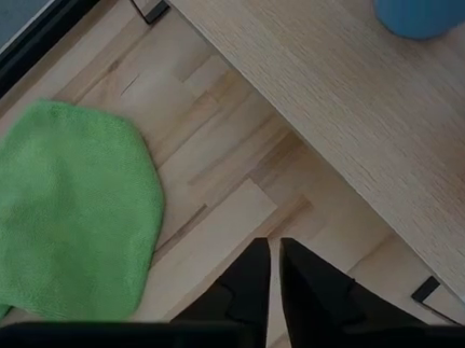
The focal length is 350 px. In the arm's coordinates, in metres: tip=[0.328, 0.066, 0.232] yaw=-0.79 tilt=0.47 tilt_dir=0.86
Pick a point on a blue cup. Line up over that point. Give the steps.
Blue cup: at (418, 19)
Spot straight below the gripper: (269, 248)
Gap right in the picture ≈ 0.076 m
Gap up in the picture ≈ 0.116 m
Picture right, in the arm's axes = (cos(yaw), sin(yaw)) = (cos(-0.79), sin(-0.79)) = (0.704, -0.710)
Picture up, in the arm's axes = (-sin(yaw), cos(yaw)) = (0.710, 0.704)
Move = gap right * picture right + gap up * picture up = 0.076 * (0.704, -0.710) + 0.116 * (0.710, 0.704) = (0.136, 0.028) m
New position = tip + move = (0.328, 0.066) + (0.136, 0.028) = (0.464, 0.094) m
Distance to move = sqrt(0.136^2 + 0.028^2) = 0.139 m
Lined up to begin with (within 0.02 m)? 0.139 >= 0.02, so no
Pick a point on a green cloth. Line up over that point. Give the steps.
Green cloth: at (41, 247)
Spot straight below the gripper: (269, 248)
Gap right in the picture ≈ -0.206 m
Gap up in the picture ≈ -0.001 m
Picture right, in the arm's axes = (cos(yaw), sin(yaw)) = (cos(-0.79), sin(-0.79)) = (0.704, -0.710)
Picture up, in the arm's axes = (-sin(yaw), cos(yaw)) = (0.710, 0.704)
Move = gap right * picture right + gap up * picture up = -0.206 * (0.704, -0.710) + (-0.001) * (0.710, 0.704) = (-0.146, 0.146) m
New position = tip + move = (0.328, 0.066) + (-0.146, 0.146) = (0.182, 0.212) m
Distance to move = sqrt((-0.146)^2 + 0.146^2) = 0.206 m
Lined up to begin with (within 0.02 m)? 0.206 >= 0.02, so no
